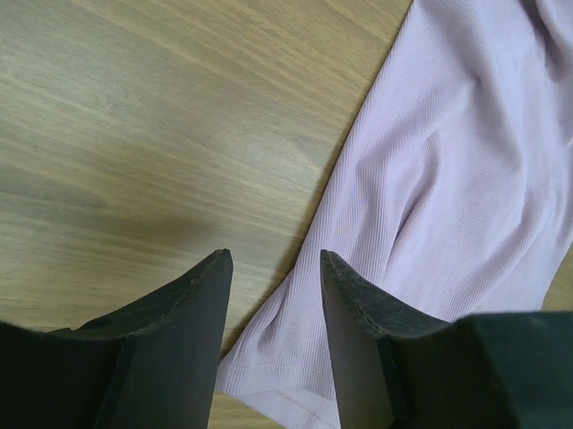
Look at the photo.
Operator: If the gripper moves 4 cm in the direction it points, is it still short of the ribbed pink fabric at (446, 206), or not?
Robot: Yep.
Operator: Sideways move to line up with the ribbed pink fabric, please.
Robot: Right by 12.5 cm.
